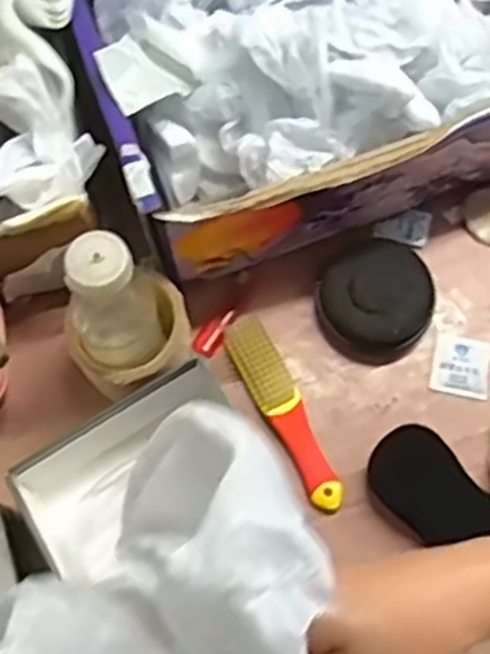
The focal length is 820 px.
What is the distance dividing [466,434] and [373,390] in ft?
0.255

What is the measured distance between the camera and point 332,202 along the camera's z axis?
63.6cm

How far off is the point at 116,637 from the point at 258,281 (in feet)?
1.213

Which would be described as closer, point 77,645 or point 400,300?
point 77,645

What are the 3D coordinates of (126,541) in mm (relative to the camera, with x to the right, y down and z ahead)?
(-56, 101, 397)

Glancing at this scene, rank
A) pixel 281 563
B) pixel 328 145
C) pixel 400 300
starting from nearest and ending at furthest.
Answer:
1. pixel 281 563
2. pixel 328 145
3. pixel 400 300

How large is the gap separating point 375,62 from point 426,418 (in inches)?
10.88

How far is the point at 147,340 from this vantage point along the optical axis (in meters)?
0.596

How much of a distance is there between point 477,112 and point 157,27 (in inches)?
9.96

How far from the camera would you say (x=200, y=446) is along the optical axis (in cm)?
36.4

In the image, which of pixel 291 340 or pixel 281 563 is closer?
pixel 281 563

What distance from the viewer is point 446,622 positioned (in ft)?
1.215

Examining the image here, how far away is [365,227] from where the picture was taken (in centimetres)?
71.1

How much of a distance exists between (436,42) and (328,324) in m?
0.230

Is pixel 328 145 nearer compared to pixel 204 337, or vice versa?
pixel 328 145

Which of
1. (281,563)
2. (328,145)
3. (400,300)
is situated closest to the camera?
(281,563)

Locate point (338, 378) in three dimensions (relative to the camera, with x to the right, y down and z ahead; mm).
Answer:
(75, 40, 669)

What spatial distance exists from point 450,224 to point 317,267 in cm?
12.0

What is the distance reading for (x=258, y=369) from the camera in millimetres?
653

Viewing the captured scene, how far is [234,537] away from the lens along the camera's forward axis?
336 millimetres

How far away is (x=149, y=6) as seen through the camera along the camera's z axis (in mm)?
659

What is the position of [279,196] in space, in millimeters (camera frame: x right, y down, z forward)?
(24, -90, 565)

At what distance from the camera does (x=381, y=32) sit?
2.007ft
